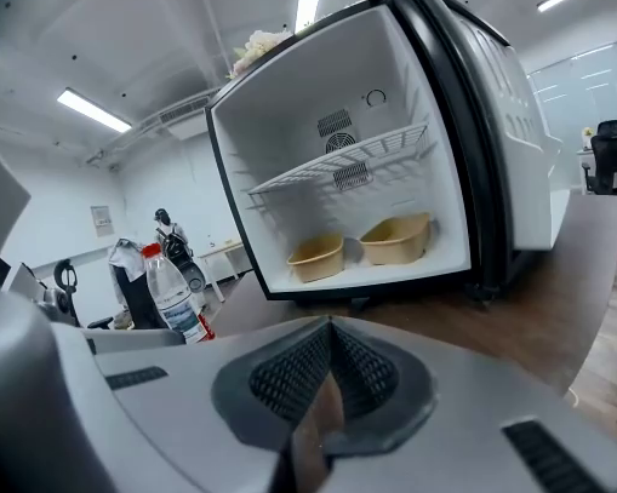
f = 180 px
- Determine whether point [446, 90] or point [233, 275] is closer to the camera.
- Point [446, 90].
- How much is the distance from point [165, 193] to point [233, 275]? Round it. Write numbers in words.
- Two hundred seventeen centimetres.
- In terms of distance from the camera, by what margin does point [165, 193] exceed point [493, 297]? Round it. Write numbers in words.
- Three hundred one centimetres.
- Give me the depth of point [200, 160]. Round it. Write numbers in words.
- Three hundred eight centimetres.
- Compute the norm of the vector from point [200, 160] to point [446, 90]. Round it. Write numbers in words.
- Three hundred ninety-eight centimetres.
- Depth of point [188, 86] from the viewer? Round it. Write numbers in words.
- Two hundred seventeen centimetres.
- What's the depth of point [364, 206] in this frame? Round it. Write numbers in words.
- Forty-five centimetres.
